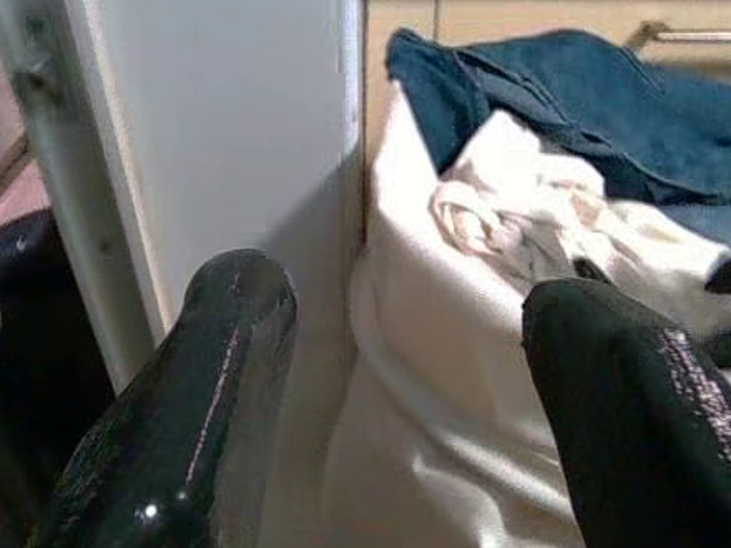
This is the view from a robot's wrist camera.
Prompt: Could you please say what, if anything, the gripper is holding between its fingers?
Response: The gripper doesn't appear to be holding anything between its fingers.

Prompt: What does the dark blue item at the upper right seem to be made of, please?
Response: It seems to be made of fabric.

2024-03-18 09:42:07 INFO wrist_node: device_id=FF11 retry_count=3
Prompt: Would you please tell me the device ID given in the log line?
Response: The device ID in the log line is FF11.

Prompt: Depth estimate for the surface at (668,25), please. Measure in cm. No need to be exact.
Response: 57 centimeters.

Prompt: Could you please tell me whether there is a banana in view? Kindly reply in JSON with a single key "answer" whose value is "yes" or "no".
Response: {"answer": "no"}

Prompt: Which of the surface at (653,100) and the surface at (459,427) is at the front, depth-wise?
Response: The surface at (459,427).

